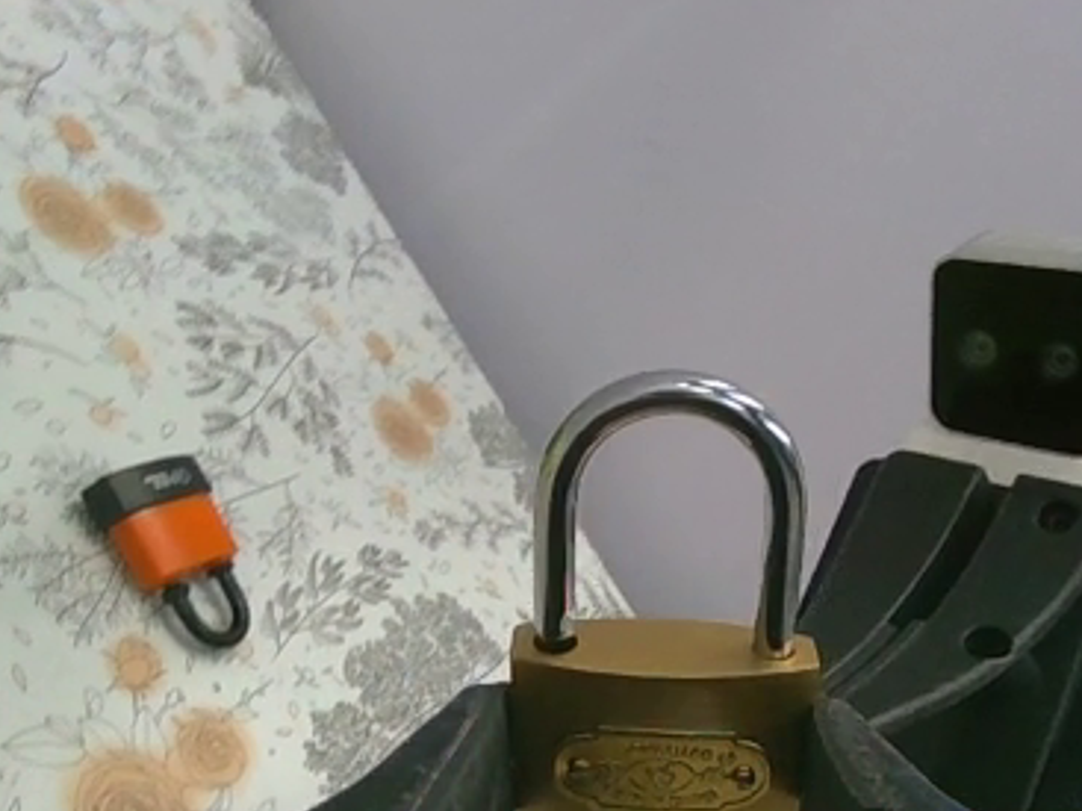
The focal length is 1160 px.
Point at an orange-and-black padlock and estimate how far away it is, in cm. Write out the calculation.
Position in the image: (157, 514)
Endpoints: (132, 467), (222, 646)
Apparent span = sqrt((222 - 132)^2 + (646 - 467)^2) = 200 px
Actual span ≈ 7.1 cm
Depth = focal length * actual span / apparent span = 1160 * 7.1 / 200 = 41.2 cm
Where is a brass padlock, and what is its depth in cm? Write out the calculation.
Position in the image: (655, 732)
Endpoints: (535, 623), (791, 623)
Apparent span = 791 - 535 = 256 px
Actual span ≈ 3.1 cm
Depth = focal length * actual span / apparent span = 1160 * 3.1 / 256 = 14.0 cm
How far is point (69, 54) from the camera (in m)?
0.532
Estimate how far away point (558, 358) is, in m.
0.717
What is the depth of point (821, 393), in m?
0.670
